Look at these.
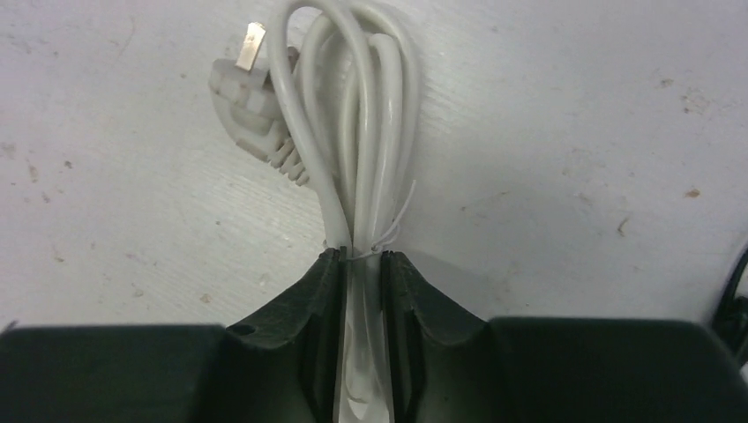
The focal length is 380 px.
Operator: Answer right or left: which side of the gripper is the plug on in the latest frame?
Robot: left
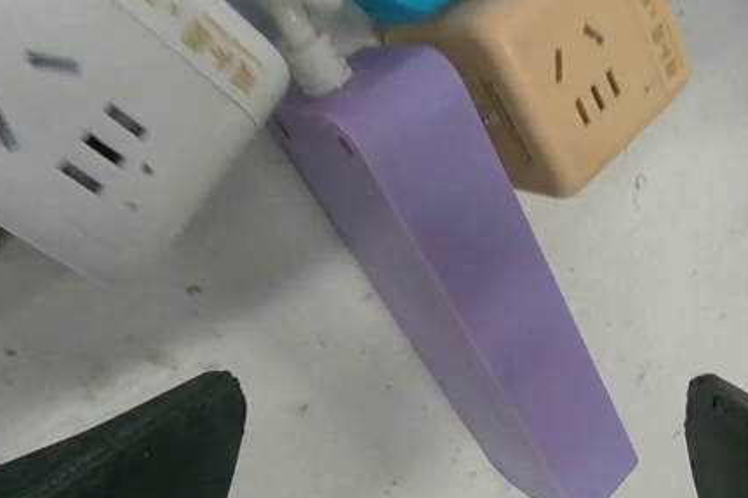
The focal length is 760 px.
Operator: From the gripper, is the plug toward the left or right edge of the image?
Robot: right
